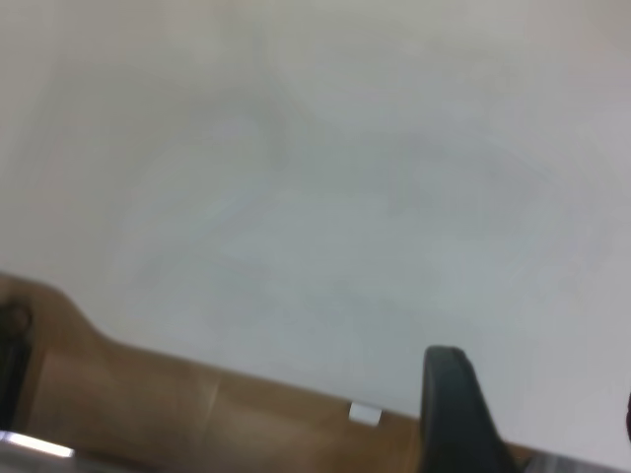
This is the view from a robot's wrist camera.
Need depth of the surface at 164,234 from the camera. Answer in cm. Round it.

42 cm

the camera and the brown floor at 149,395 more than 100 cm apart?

yes

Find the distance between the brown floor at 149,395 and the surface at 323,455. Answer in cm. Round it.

40 cm

